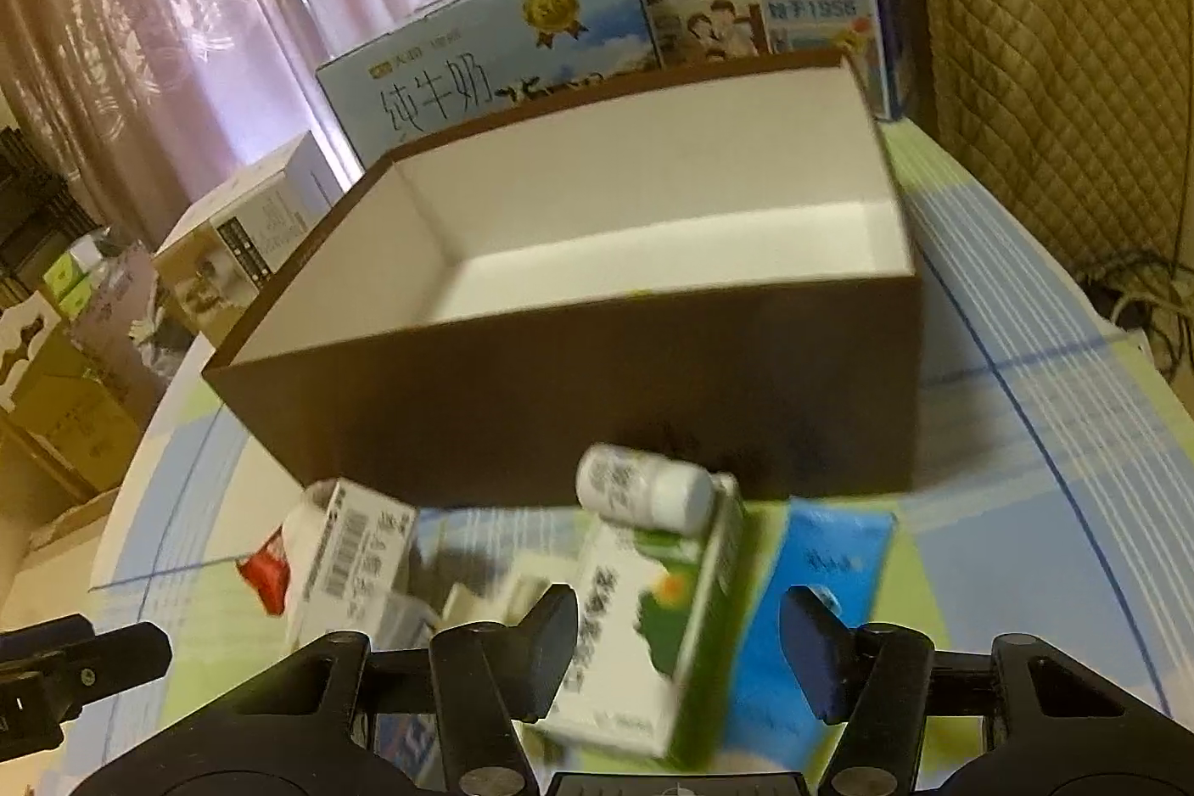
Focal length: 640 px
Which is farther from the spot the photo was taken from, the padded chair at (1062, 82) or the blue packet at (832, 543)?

The padded chair is deeper.

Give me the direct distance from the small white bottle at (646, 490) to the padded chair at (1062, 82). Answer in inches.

approx 26.3 in

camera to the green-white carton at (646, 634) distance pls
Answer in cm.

Roughly 21.7 cm from the viewpoint.

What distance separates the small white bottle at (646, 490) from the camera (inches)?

Estimated at 9.0 in.

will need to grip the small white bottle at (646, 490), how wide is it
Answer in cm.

Maybe 2.9 cm.

